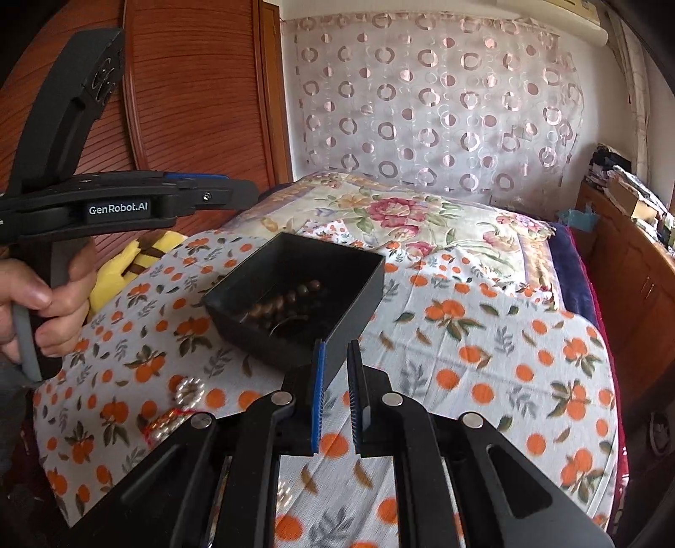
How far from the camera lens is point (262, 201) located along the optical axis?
3.705ft

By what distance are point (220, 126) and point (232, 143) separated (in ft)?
0.36

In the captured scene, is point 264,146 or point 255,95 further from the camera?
point 264,146

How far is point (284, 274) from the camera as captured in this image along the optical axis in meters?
0.31

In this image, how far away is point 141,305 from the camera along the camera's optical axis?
0.967 feet

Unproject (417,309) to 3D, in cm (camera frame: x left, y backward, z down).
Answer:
(-8.4, -26.3, 2.6)

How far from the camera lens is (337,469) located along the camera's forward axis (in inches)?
5.86

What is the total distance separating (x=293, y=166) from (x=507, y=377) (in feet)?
7.99

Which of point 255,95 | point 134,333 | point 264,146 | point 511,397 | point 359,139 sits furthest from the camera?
point 359,139

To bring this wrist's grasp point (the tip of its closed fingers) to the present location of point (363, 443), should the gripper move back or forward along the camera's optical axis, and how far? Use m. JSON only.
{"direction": "back", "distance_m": 0.062}

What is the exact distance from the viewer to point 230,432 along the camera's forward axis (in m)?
0.07

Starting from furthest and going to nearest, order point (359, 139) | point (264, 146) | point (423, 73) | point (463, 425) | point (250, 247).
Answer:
point (359, 139)
point (423, 73)
point (264, 146)
point (250, 247)
point (463, 425)

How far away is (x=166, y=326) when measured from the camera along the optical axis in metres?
0.26

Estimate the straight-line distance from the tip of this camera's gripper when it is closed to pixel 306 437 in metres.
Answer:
0.06

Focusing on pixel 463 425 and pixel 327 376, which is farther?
pixel 327 376

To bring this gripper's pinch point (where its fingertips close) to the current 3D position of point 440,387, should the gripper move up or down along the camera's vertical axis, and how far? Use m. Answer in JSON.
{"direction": "down", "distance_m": 0.050}

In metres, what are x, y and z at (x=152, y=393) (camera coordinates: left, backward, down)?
(0.183, -0.193, 0.108)

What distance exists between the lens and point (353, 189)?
1275 mm

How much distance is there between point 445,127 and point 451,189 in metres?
0.51

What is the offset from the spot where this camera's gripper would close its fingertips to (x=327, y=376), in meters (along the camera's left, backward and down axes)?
(0.008, -0.063, 0.034)

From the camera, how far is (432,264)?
568mm

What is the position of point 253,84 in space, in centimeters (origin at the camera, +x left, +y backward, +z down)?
(40.5, -93.8, -97.5)

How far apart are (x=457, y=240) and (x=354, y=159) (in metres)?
1.44

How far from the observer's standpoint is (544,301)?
0.57 m

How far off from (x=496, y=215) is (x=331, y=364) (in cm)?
119.3

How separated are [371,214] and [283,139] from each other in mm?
1496

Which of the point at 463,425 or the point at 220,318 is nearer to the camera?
the point at 463,425
